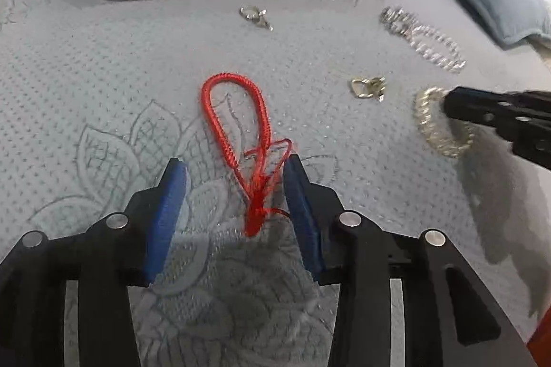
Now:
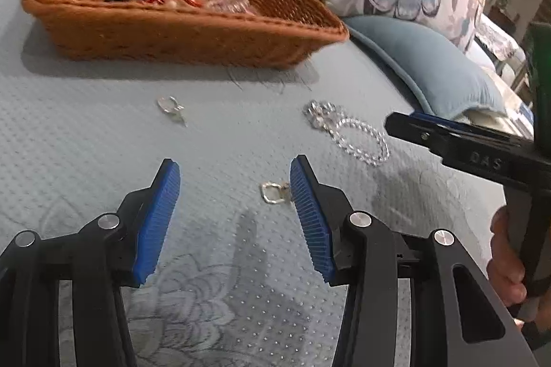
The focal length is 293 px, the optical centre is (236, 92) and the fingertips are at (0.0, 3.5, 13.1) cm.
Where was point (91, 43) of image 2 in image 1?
out of view
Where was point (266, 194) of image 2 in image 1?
[355, 89]
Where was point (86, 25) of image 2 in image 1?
out of view
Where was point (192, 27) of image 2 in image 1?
out of view
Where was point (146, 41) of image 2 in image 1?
out of view
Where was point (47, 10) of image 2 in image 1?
out of view
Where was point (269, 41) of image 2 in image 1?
out of view
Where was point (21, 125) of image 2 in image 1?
[104, 44]
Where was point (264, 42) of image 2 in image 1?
out of view
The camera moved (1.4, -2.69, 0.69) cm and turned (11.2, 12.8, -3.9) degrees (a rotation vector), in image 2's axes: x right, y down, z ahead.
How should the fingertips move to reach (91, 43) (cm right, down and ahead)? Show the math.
Match in image 1: out of view, so can't triangulate
Depth ≈ 20.2 cm
Right of the camera ≈ -11.0 cm
Down from the camera ≈ -3.7 cm
From the fingertips = (right, down, depth) − fingertips = (-11.0, -3.7, 20.2) − (0.0, 3.5, 13.1) = (-11.0, -7.2, 7.1) cm
Between the fingers? no
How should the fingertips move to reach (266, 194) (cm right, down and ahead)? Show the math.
Match in image 1: (355, 89)
Lens distortion: too large to triangulate
Depth ≈ 17.3 cm
Right of the camera ≈ 1.9 cm
Down from the camera ≈ 6.3 cm
From the fingertips = (right, down, depth) − fingertips = (1.9, 6.3, 17.3) − (0.0, 3.5, 13.1) = (1.9, 2.8, 4.2) cm
Between the fingers? no
